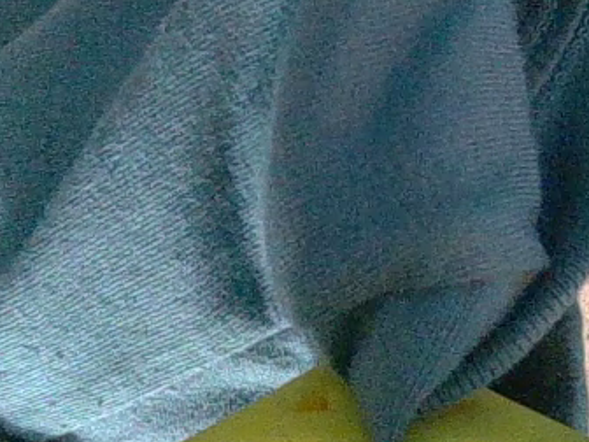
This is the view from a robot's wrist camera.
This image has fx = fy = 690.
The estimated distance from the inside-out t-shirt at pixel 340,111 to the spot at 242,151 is 2cm.
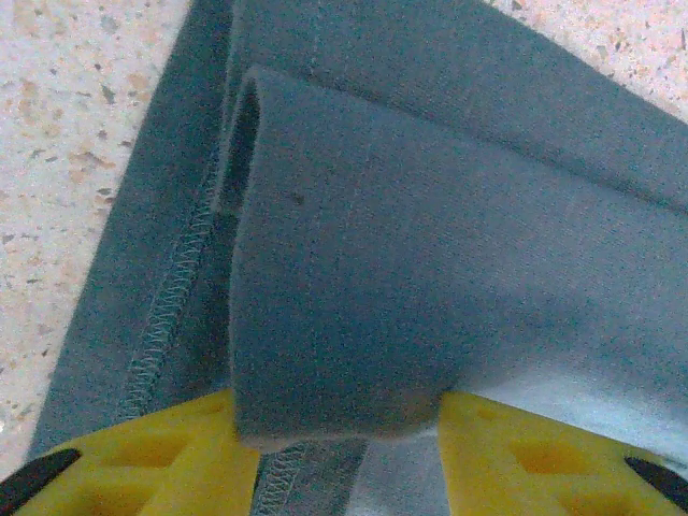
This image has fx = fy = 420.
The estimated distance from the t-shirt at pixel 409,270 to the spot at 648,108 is 9cm.
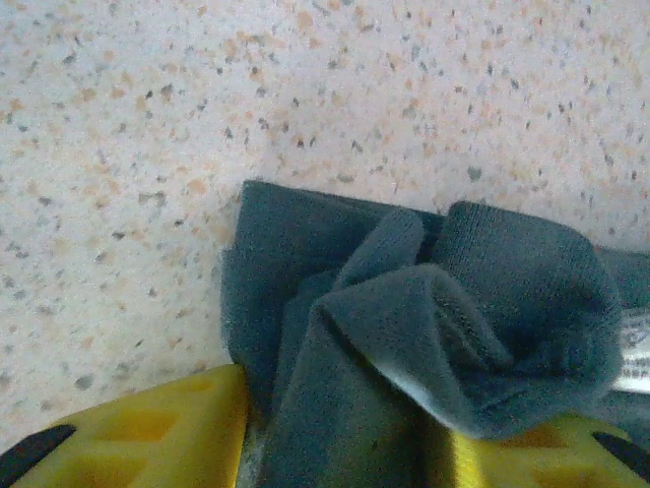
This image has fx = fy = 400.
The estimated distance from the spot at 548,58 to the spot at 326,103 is 7cm.
